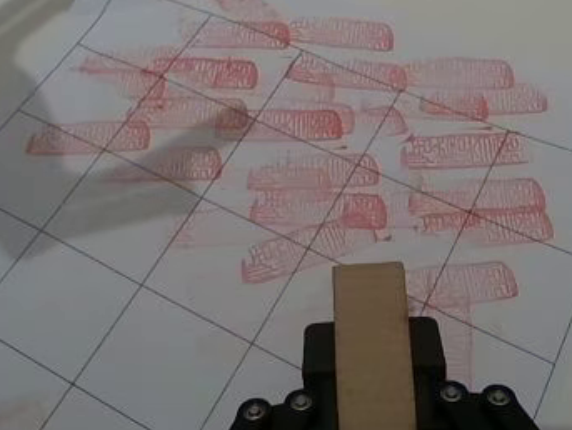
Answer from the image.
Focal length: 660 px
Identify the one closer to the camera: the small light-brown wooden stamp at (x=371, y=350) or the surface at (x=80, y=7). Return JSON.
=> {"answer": "small light-brown wooden stamp at (x=371, y=350)"}
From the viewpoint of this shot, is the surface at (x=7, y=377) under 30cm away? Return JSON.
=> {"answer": true}
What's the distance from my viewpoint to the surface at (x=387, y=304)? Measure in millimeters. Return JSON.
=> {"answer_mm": 160}
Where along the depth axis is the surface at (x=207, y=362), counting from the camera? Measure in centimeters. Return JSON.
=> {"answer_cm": 18.2}
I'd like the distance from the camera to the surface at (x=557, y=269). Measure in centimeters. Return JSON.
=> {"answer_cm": 17.8}
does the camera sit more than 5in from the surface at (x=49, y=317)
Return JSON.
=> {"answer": true}
